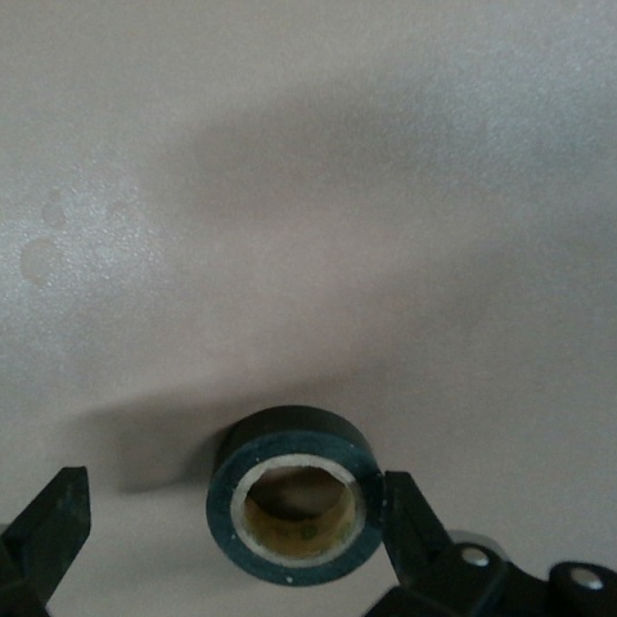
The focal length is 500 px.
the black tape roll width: 2 in.
